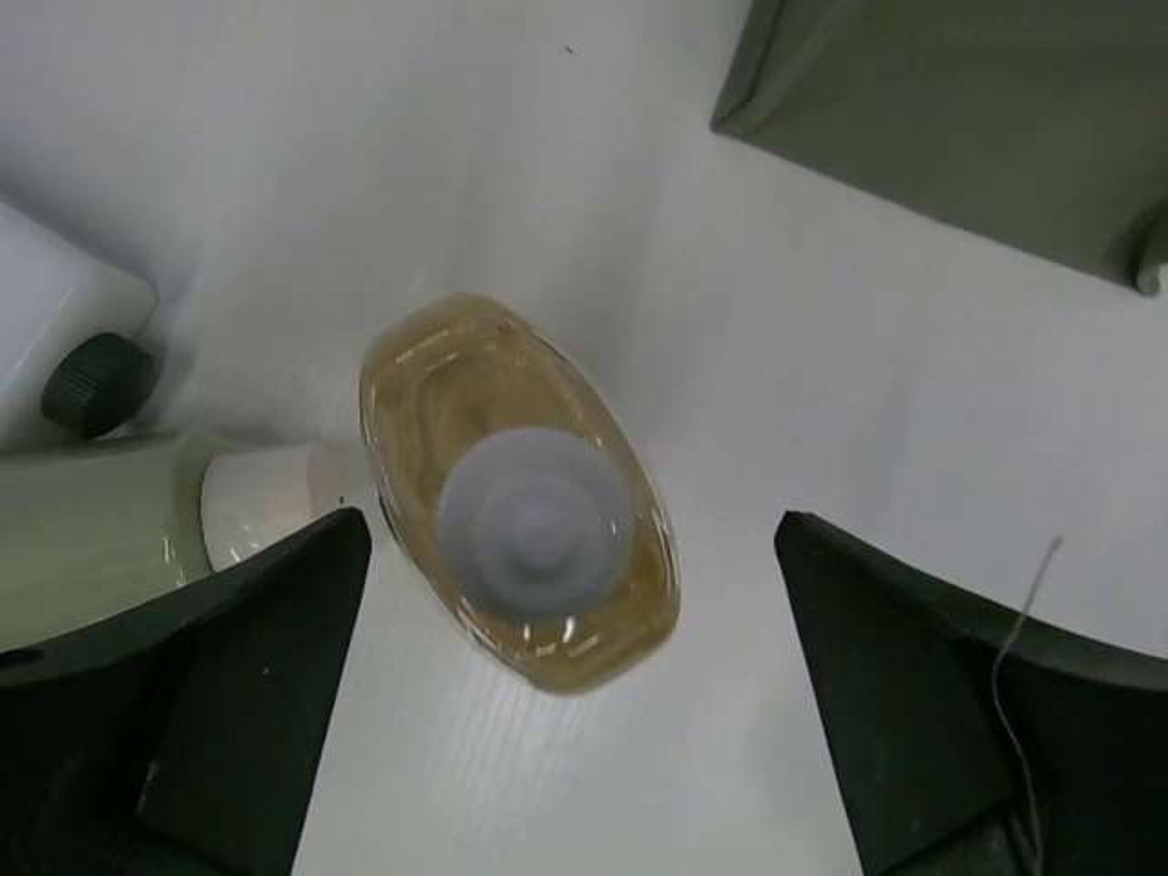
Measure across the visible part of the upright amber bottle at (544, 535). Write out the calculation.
Physical size ≈ 8.7 cm
Edge pixels: (398, 324), (632, 663)
Size in pixels = sqrt((632 - 398)^2 + (663 - 324)^2) = 412 px
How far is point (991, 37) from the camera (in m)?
0.204
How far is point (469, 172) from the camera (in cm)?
28.0
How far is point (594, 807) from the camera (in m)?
0.291
